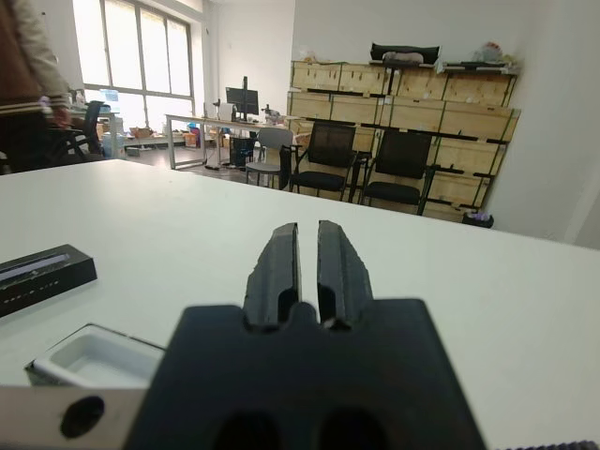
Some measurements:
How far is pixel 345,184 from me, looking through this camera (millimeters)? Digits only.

2694

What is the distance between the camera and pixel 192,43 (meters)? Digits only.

4.484

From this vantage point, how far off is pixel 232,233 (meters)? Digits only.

0.440

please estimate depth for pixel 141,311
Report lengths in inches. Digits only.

10.4

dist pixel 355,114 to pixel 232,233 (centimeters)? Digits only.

301.1

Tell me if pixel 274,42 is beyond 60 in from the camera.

yes

